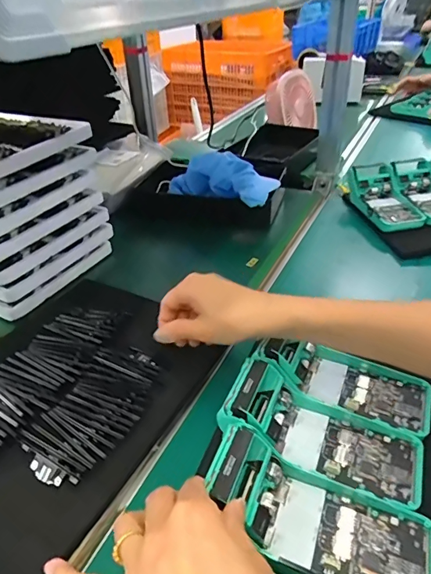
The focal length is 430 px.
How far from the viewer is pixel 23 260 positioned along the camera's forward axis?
0.538 metres

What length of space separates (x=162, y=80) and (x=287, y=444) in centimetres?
247.2

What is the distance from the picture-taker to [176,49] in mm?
2442

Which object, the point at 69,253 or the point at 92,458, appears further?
the point at 69,253

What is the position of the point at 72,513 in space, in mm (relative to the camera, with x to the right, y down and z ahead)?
(-110, 175, 329)

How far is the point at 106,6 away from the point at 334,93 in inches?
26.88

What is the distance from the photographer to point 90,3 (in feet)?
0.795

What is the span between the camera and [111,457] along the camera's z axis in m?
0.361

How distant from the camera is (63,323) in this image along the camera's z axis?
0.510 m

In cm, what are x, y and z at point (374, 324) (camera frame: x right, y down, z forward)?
(13.5, 3.2, 36.3)

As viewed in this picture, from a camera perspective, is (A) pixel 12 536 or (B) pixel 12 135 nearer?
(A) pixel 12 536

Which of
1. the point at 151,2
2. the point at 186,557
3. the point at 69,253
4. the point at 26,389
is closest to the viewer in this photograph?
the point at 186,557

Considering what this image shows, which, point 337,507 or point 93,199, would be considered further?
point 93,199

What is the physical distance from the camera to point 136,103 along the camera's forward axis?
1005 mm

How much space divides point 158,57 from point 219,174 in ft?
6.890

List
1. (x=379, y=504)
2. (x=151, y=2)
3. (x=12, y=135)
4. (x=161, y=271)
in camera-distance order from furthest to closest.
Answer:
1. (x=161, y=271)
2. (x=12, y=135)
3. (x=379, y=504)
4. (x=151, y=2)

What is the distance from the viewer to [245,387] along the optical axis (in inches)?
14.74

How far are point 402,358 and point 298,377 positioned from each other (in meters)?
0.096

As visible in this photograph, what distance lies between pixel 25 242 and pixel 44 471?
293 millimetres

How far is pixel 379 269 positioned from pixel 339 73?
1.275 ft

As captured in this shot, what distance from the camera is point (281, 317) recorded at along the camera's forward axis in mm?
378

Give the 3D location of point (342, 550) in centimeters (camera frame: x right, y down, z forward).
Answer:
(9.4, 19.4, 31.5)

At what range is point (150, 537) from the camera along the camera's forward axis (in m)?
0.224
